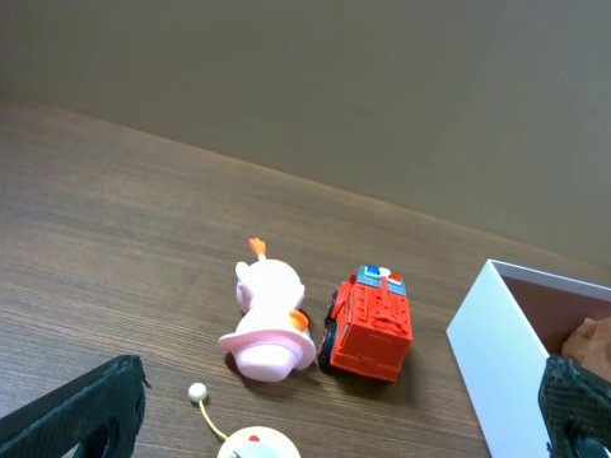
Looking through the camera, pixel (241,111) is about 58.5 cm away.
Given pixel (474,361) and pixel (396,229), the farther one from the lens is pixel (396,229).
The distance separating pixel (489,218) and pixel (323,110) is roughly 30.4 cm.
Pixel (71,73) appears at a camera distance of 58.7 cm.
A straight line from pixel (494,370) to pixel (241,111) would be 45.7 cm long.
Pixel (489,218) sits 62.1 cm from the camera.
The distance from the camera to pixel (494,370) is 29.7 cm.
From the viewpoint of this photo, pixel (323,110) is 56.9 cm away.
